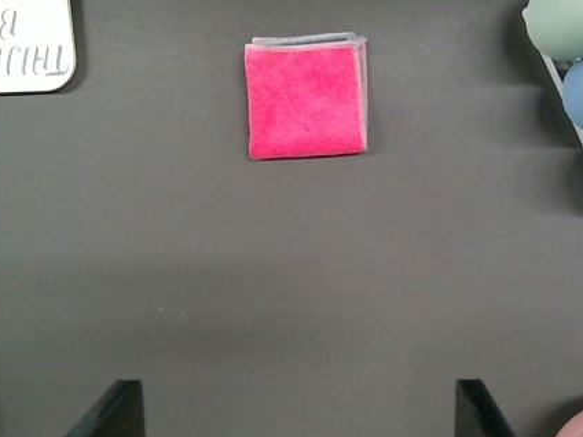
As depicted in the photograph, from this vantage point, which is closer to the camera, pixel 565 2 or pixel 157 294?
pixel 565 2

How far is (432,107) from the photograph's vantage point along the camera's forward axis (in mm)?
538

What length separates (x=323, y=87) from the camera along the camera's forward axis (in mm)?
527

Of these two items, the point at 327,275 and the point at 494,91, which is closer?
the point at 494,91

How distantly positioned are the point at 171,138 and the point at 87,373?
0.29 meters

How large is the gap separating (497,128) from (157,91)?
0.35m

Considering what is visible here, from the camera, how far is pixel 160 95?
1.849 ft

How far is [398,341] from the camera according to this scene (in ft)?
1.92

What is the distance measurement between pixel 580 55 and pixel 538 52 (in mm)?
89

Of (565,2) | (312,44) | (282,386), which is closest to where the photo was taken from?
(565,2)

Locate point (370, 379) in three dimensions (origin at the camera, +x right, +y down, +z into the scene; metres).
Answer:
(0.090, 0.182, 0.596)

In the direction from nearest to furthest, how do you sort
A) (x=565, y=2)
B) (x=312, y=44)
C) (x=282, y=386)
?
(x=565, y=2) < (x=312, y=44) < (x=282, y=386)

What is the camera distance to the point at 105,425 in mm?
132

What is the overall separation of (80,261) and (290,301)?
0.781ft

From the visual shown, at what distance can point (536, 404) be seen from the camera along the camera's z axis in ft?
1.91

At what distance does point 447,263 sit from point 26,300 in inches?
18.60

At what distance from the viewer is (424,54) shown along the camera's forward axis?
0.53 meters

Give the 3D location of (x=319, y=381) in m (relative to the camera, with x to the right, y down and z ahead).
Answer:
(0.033, 0.184, 0.602)

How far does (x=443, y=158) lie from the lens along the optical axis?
54.6cm

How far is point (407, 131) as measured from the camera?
544 millimetres

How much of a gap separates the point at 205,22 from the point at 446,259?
13.88 inches

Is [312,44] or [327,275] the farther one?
[327,275]

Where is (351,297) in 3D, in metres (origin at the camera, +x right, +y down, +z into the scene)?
(0.066, 0.086, 0.582)
